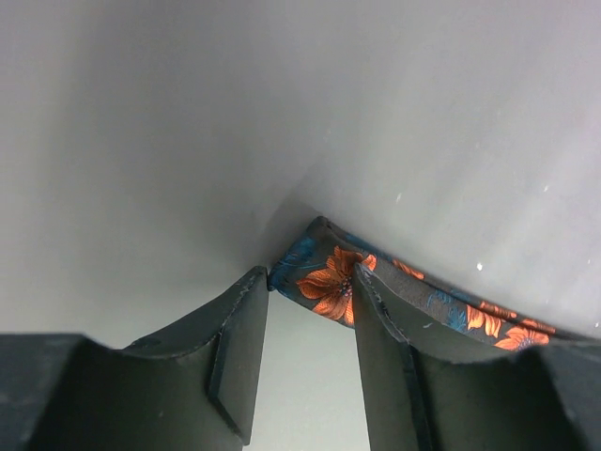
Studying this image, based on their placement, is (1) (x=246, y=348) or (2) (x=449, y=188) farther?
(2) (x=449, y=188)

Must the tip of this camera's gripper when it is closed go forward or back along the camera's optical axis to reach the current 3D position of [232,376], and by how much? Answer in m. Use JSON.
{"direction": "back", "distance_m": 0.063}

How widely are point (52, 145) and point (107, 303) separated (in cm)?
5.9

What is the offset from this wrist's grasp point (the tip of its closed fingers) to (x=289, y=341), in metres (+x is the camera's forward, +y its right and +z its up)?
(0.020, -0.008, -0.034)

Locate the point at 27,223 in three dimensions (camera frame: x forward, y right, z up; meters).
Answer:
(0.118, -0.090, 0.001)

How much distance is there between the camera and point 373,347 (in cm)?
9.6

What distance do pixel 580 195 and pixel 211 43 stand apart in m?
0.191

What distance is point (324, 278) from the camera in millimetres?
147

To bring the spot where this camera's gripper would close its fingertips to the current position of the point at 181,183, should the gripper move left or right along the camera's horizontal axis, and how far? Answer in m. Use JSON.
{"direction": "left", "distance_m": 0.044}

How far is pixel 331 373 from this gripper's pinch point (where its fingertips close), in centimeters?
6.9

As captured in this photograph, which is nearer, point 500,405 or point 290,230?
point 500,405

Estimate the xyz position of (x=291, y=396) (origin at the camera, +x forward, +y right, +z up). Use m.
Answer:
(0.185, -0.007, -0.087)

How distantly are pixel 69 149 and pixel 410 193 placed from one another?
126 mm

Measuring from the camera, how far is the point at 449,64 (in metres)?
0.137

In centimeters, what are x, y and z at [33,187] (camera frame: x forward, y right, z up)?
(11.4, -8.6, 1.2)

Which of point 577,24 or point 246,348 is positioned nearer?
point 246,348

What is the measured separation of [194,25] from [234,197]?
2.21 inches

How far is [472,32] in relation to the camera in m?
0.135

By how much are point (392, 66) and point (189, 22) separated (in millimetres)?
70

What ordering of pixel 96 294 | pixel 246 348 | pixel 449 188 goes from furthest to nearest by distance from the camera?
pixel 449 188, pixel 96 294, pixel 246 348

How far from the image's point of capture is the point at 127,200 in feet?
0.406

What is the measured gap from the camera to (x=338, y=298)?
15.1 centimetres

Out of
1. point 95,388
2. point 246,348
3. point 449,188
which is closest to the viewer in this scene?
point 95,388

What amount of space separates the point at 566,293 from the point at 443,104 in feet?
0.506

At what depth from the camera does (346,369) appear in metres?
0.189

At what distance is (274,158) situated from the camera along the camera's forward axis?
133mm

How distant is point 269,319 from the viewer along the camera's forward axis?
0.529 ft
